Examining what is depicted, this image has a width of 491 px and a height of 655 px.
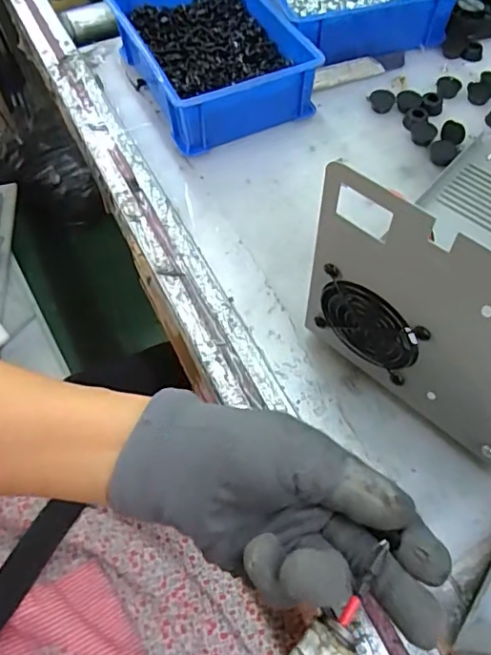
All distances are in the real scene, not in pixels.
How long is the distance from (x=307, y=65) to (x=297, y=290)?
0.675 ft

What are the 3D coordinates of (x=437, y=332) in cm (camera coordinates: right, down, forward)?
(10.0, 0.2, 28.1)

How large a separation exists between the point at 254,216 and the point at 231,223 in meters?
0.021

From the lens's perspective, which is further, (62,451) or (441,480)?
(441,480)

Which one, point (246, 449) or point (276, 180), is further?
point (276, 180)

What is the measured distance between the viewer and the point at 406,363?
32.6 centimetres

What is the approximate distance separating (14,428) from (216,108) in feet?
1.010

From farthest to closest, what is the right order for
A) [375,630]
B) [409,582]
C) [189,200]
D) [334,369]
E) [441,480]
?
1. [189,200]
2. [334,369]
3. [441,480]
4. [375,630]
5. [409,582]

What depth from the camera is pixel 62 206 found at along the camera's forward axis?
1.330 metres

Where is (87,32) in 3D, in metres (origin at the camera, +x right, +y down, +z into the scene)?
(-0.195, -0.363, 0.640)

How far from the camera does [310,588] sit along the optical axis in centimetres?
22.9

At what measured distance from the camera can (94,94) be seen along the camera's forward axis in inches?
20.91

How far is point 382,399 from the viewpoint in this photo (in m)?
0.375

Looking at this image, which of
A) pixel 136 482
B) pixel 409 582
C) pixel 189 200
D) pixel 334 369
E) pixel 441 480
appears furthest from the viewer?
pixel 189 200

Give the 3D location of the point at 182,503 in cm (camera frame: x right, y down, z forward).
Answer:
(-2.8, 8.0, 26.5)

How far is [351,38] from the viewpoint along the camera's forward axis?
533 mm

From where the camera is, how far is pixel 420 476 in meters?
0.350

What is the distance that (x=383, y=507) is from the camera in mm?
255

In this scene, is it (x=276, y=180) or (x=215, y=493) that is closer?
(x=215, y=493)

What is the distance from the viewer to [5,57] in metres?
1.288

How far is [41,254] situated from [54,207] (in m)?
0.119

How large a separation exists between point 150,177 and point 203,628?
35.2 cm

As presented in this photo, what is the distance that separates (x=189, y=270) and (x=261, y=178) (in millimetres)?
116
